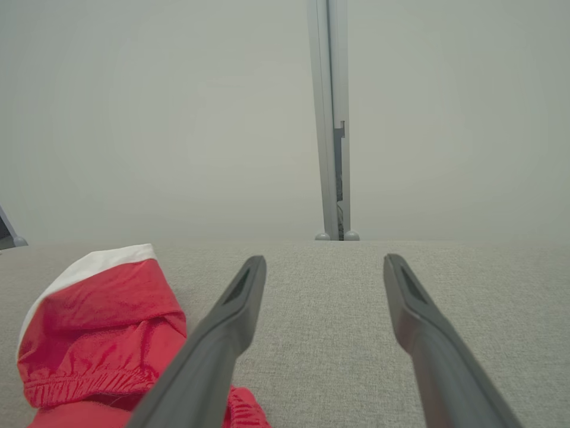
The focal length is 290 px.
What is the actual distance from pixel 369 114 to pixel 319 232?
0.967ft

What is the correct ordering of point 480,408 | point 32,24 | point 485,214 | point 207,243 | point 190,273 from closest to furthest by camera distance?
1. point 480,408
2. point 190,273
3. point 207,243
4. point 485,214
5. point 32,24

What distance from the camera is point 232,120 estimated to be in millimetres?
682

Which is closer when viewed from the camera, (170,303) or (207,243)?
(170,303)

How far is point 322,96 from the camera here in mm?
621

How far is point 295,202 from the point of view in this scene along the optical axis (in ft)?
2.351

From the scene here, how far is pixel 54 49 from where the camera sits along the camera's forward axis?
0.715 m

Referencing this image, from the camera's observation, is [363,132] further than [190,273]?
Yes

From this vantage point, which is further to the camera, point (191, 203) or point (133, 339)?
point (191, 203)

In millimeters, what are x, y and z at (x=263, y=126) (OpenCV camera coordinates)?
(-45, -193, 669)

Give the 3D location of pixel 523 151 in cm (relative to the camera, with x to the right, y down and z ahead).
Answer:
(48.7, -13.1, 54.8)

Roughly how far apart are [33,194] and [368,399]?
3.474 feet

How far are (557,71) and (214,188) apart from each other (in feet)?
2.471

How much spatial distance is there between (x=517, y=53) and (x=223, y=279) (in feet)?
2.097

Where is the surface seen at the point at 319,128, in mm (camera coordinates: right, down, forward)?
(76, -186, 644)

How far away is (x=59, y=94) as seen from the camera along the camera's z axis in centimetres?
75.7

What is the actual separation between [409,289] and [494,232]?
2.292 feet

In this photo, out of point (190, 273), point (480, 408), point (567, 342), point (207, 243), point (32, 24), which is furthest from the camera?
point (32, 24)

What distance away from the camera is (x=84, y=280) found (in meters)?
0.230

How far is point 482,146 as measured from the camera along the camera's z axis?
568 mm

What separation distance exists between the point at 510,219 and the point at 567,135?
7.72 inches

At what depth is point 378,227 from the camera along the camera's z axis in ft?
2.292

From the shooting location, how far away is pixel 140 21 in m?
0.650
